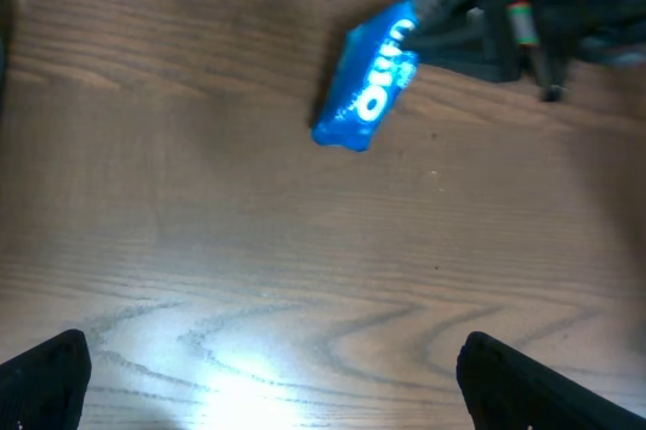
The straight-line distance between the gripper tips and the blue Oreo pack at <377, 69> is 26.2 centimeters.
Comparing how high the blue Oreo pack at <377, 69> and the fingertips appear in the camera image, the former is higher.
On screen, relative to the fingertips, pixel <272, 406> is lower.
